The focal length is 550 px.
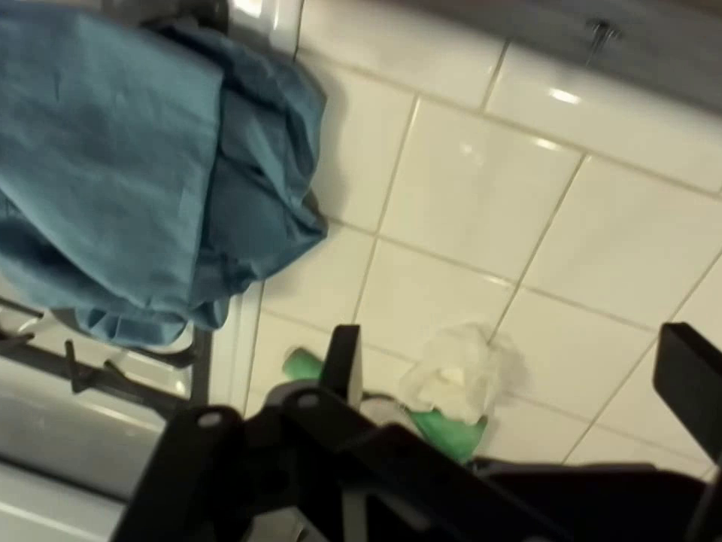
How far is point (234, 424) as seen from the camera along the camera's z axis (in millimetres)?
108

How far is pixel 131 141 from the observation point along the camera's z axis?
0.34m

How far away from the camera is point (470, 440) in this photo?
48.2 centimetres

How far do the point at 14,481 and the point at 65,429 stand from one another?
114 millimetres

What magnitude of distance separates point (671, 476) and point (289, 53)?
33.0 centimetres

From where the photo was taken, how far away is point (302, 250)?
0.42 meters

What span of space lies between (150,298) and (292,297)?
136 millimetres

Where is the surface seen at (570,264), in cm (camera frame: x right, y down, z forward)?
(14.9, -0.4, 38.2)

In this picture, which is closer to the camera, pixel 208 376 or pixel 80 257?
pixel 80 257

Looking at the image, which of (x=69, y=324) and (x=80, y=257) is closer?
(x=80, y=257)

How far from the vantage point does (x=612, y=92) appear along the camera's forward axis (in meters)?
0.32

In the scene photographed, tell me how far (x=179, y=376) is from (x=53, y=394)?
189 mm

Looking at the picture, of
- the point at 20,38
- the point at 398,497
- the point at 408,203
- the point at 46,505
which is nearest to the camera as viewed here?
the point at 398,497

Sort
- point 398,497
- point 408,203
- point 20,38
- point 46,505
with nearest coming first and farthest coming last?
point 398,497
point 20,38
point 408,203
point 46,505

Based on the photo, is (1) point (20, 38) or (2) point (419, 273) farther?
(2) point (419, 273)

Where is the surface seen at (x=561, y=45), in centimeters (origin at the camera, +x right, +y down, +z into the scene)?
(13.1, -14.7, 35.1)

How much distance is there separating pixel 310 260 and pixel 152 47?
18.5 cm

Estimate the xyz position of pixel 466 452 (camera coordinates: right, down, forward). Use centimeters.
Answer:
(9.6, 16.5, 49.4)

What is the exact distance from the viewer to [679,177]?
32.7cm

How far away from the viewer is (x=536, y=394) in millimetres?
461

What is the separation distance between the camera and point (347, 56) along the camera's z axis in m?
0.34

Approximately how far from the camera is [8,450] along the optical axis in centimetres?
65.8

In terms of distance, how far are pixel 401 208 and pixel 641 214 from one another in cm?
16.2
